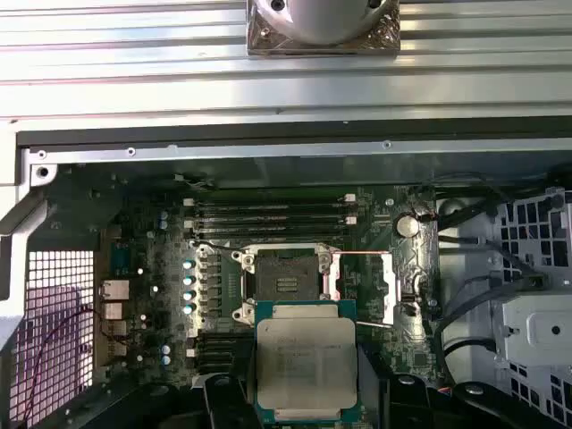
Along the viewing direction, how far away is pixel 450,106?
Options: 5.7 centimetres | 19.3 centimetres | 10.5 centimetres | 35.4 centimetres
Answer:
35.4 centimetres
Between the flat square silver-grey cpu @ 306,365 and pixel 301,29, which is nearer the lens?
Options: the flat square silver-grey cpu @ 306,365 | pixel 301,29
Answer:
the flat square silver-grey cpu @ 306,365
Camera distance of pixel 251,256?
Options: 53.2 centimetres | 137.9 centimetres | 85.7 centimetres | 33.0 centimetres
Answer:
33.0 centimetres
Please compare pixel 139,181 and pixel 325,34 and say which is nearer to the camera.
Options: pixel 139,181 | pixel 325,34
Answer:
pixel 139,181
